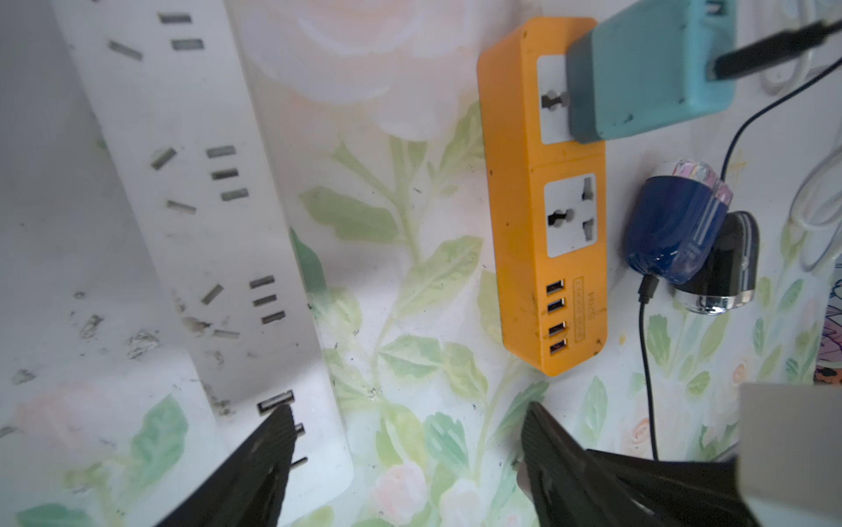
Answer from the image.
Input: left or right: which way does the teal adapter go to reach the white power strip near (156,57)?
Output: Left
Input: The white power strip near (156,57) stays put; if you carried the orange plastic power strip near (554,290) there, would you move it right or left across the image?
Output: Left
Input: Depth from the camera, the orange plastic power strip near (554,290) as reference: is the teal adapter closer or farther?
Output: Closer
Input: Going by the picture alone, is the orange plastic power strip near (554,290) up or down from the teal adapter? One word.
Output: Down
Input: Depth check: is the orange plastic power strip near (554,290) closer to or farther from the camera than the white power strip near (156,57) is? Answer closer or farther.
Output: Farther
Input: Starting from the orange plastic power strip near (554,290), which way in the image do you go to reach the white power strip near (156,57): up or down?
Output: Up
